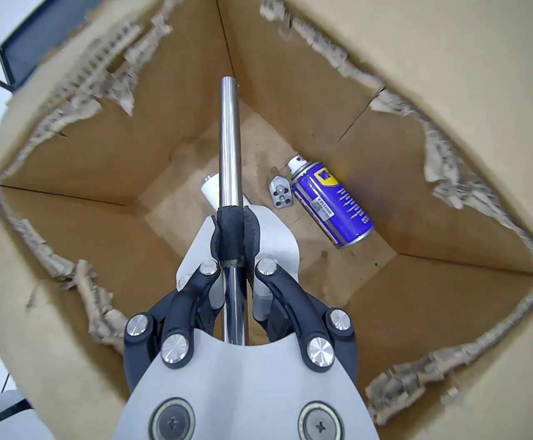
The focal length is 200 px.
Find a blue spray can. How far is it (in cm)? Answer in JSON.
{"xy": [335, 211], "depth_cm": 20.7}
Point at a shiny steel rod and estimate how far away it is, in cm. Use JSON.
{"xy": [234, 275], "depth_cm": 11.5}
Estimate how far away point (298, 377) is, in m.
0.062
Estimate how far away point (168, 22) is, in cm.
13.6
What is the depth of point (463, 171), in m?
0.095
